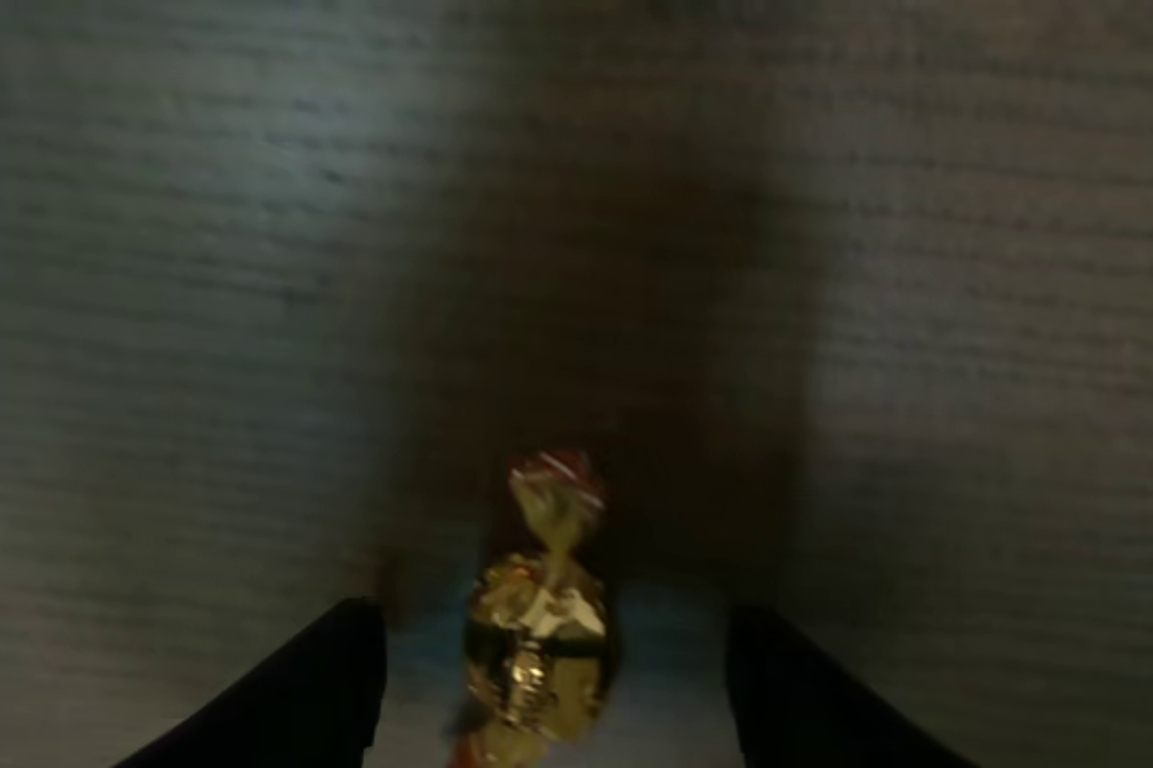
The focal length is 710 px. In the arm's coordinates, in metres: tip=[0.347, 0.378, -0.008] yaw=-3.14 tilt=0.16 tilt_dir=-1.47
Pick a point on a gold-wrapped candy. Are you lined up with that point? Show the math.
Gold-wrapped candy: at (534, 624)
Going straight down, the gripper lands at: (566, 603)
Offset right in the picture ≈ -0.003 m
Offset up in the picture ≈ 0.008 m, after correcting for the viewing angle (in raw pixels, the point is below the landing spot)
Picture right, in the arm's axes = (cos(yaw), sin(yaw)) = (cos(-3.14), sin(-3.14)) = (-1.000, -0.002)
Picture up, in the arm's axes = (-sin(yaw), cos(yaw)) = (0.002, -1.000)
Move = offset right × picture right + offset up × picture up = -0.003 × (-1.000, -0.002) + 0.008 × (0.002, -1.000) = (0.003, -0.008) m
New position = tip + move = (0.347, 0.378) + (0.003, -0.008) = (0.350, 0.370) m
Distance to move = √(0.003² + (-0.008)²) = 0.009 m
Lined up (within 0.02 m)? 0.009 < 0.02, so yes
